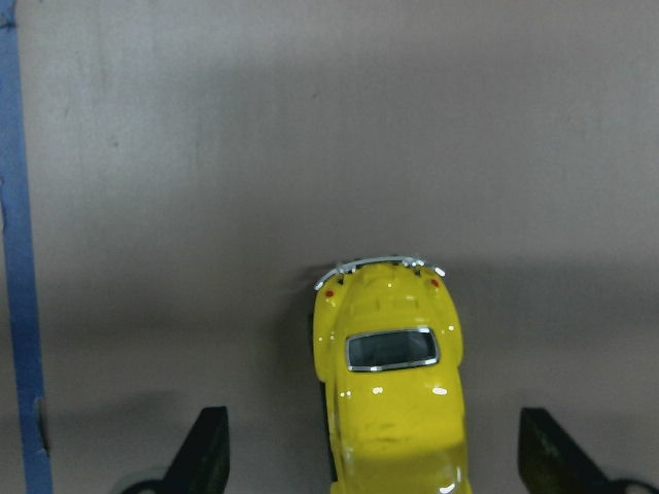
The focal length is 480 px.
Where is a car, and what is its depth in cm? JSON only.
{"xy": [385, 328], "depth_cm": 14.0}
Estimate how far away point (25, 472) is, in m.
0.178
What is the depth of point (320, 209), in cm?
16.4
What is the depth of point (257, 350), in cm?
17.1
